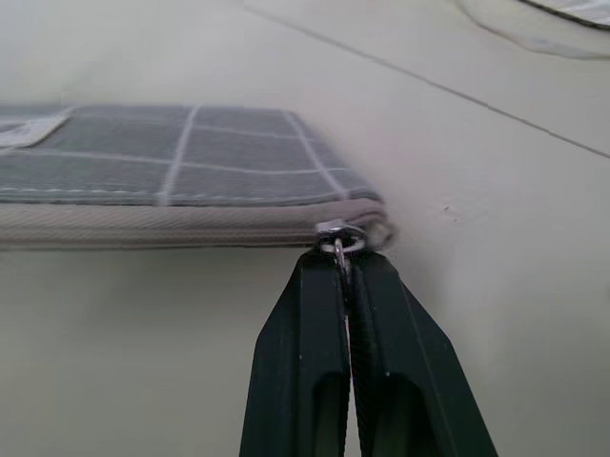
At what distance from the camera does the spot at (393,331) appear (centimetres)? Digits only.

6.3

At what distance from the camera does the spot at (450,352) appear (centimetres)? Digits only.

6.2

At what distance from the camera does the spot at (553,42) appear (centimetres)? Digits only.

23.6

At what distance from the camera does the spot at (298,38) appear (centimetres)? Digits only.

23.6

At what distance from the camera does the spot at (374,297) appear (centimetres)? Digits only.

6.9

At what distance from the camera does the spot at (173,235) appear (centimetres)? Digits only.

8.5

Where along the depth axis is the spot at (246,434), counting from the camera (centimetres)? Digits only.

5.4

